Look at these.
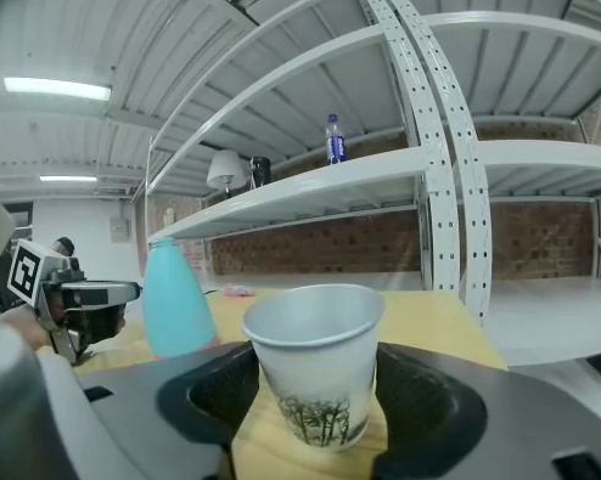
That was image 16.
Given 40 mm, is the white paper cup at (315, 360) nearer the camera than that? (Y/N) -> N
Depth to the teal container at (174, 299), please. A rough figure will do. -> That's 170 mm.
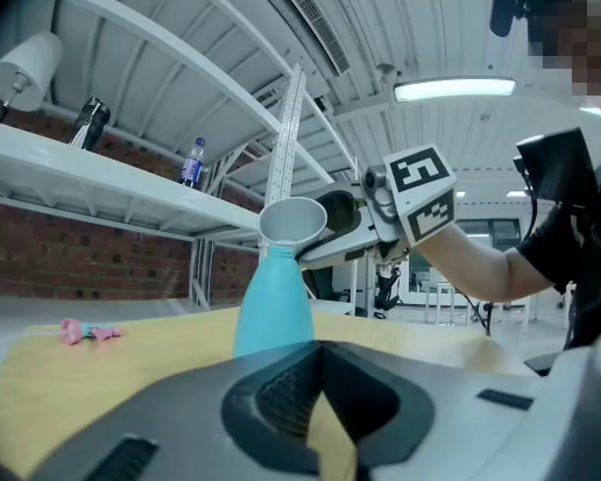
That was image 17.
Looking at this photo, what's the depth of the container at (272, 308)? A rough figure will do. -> Roughly 139 mm from the viewpoint.
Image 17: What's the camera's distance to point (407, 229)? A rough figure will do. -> Roughly 159 mm from the viewpoint.
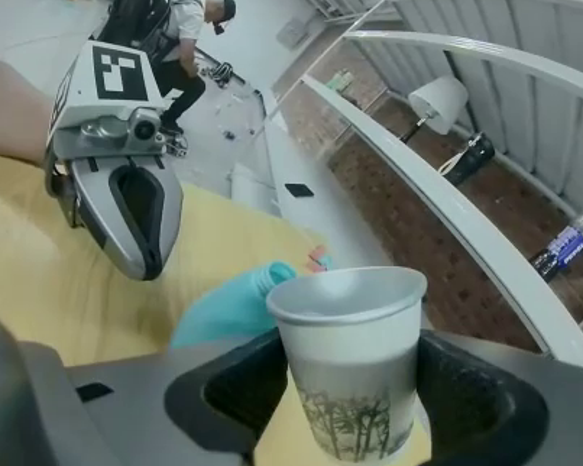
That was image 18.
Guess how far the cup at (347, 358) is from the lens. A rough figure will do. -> It's 64 mm away.
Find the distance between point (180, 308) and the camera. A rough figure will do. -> I'd estimate 227 mm.
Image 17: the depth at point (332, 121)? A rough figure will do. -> 1822 mm.
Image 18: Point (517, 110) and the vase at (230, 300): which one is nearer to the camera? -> Pretty sure it's the vase at (230, 300).
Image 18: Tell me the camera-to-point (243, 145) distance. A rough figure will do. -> It's about 2465 mm away.
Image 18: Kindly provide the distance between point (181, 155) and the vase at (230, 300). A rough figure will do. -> Somewhere around 1833 mm.
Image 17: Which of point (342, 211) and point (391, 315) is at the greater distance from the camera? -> The farther one is point (391, 315).
